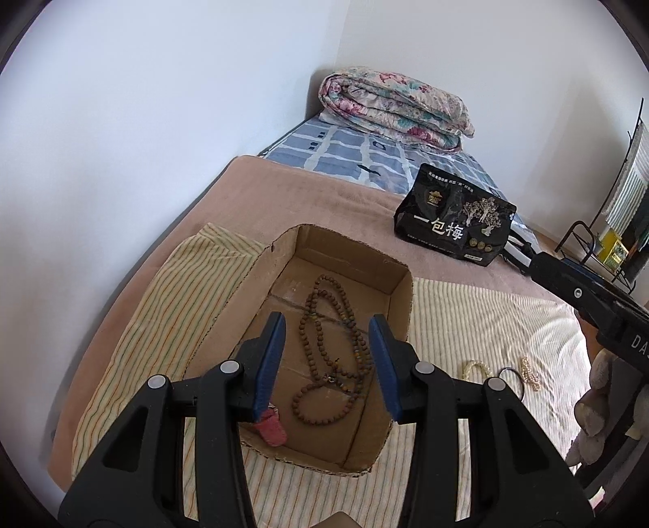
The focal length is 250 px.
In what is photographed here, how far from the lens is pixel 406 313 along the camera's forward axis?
0.271m

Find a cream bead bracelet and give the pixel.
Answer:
[476, 368]

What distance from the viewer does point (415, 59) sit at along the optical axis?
108.9cm

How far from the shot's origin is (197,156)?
396 mm

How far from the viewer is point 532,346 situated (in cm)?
32.2

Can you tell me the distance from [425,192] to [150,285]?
465mm

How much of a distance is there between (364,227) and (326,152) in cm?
39.9

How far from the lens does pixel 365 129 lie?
1029 mm

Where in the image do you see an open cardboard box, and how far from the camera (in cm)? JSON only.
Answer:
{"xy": [399, 292], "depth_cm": 31.6}

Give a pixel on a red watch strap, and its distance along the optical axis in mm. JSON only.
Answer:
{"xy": [269, 427], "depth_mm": 158}

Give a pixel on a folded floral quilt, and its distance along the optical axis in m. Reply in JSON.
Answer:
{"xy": [393, 110], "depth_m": 0.959}

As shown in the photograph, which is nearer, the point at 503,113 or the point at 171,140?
the point at 171,140

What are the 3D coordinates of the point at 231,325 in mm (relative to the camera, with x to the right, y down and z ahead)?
(-96, 70, 236)

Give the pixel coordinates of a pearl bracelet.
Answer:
(529, 372)

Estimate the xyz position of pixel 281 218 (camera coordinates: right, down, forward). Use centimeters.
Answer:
(-7.9, -6.7, 43.8)

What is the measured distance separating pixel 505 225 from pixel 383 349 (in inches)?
19.18

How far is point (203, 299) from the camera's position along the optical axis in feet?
0.932

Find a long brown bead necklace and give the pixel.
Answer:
(331, 358)

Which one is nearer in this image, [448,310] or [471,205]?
[448,310]

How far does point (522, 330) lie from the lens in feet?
1.139

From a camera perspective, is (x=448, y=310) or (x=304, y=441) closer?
(x=304, y=441)

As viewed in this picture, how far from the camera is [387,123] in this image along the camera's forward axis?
0.995 m

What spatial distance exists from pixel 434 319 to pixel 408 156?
777 millimetres
